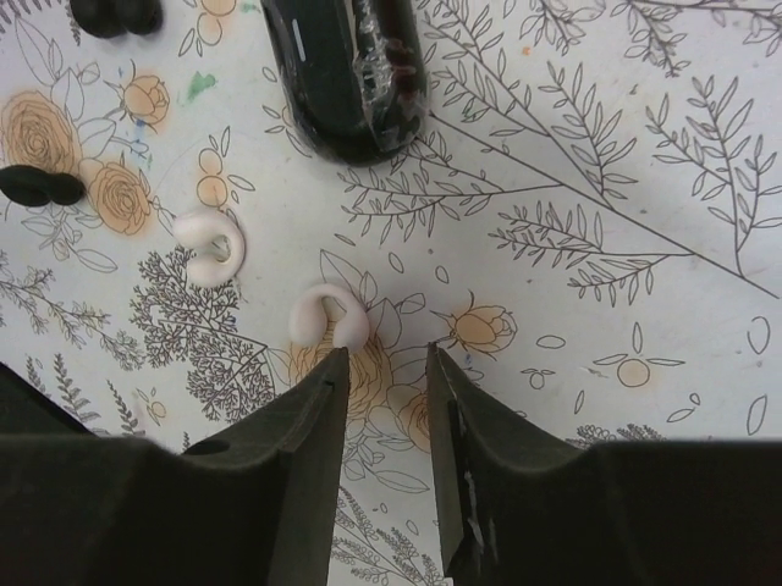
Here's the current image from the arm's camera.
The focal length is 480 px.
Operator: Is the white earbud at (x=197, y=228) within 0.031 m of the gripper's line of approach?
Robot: No
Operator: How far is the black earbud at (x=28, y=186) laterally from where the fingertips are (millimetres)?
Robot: Just about 130 mm left.
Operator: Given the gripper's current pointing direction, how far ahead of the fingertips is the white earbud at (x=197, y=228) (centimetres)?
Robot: Approximately 4.0 cm.
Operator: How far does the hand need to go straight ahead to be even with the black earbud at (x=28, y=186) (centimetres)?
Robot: 6.0 cm in the pointing direction.
